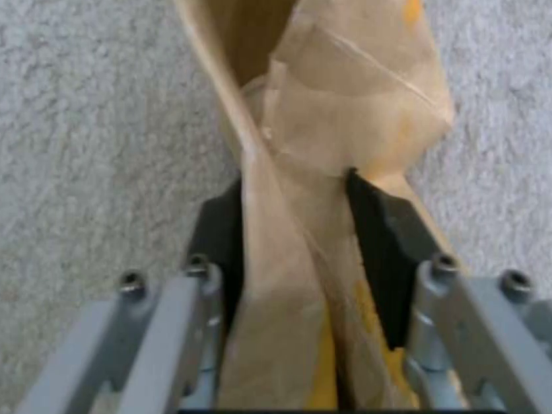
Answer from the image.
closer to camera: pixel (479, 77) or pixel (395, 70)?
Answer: pixel (395, 70)
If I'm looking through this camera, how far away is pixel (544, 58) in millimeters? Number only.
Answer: 148
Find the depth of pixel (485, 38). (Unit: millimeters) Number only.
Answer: 145
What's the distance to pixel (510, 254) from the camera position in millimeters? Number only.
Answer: 141
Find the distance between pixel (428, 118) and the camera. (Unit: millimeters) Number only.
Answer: 125
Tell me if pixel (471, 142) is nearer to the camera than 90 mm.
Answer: nope
